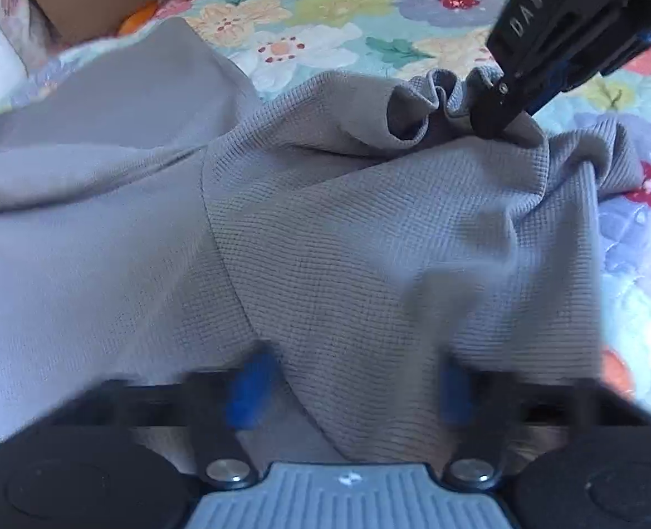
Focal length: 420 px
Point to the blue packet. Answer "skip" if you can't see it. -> skip
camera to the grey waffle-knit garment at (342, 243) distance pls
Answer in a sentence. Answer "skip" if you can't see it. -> The range from the camera to the grey waffle-knit garment at (342, 243) is 173 mm.
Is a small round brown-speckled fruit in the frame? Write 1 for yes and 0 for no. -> 0
